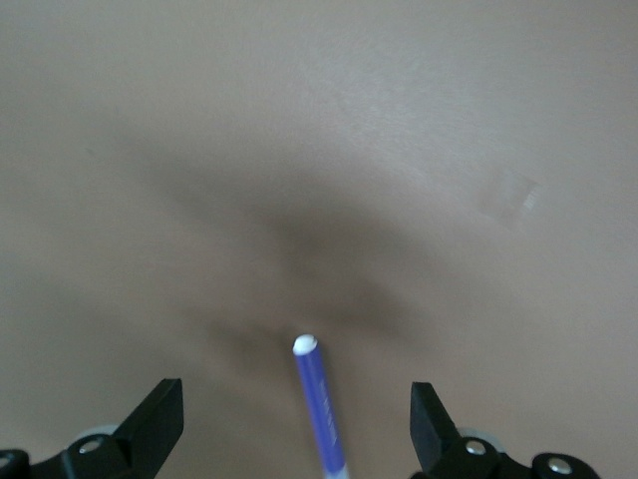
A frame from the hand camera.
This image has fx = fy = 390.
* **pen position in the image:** (320, 408)
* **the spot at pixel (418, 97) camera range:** 0.211 m
